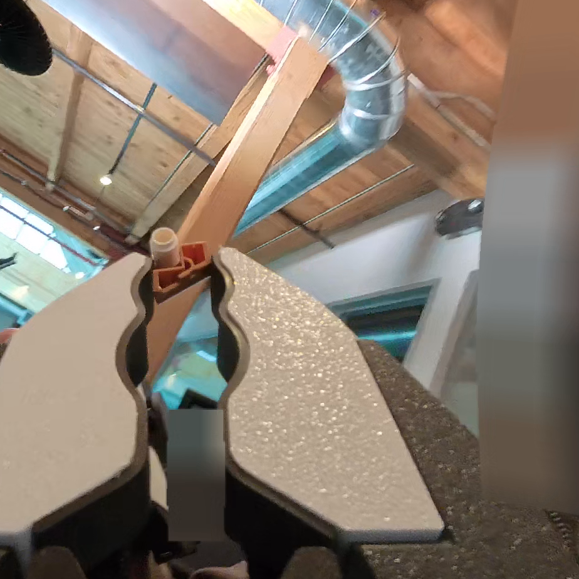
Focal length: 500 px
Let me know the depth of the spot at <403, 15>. 273.5cm
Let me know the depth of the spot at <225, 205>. 206.9cm
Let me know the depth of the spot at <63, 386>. 7.8cm
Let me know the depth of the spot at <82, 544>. 6.4cm
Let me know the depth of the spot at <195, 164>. 429.0cm
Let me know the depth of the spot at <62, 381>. 7.9cm
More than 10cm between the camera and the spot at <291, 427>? Nope
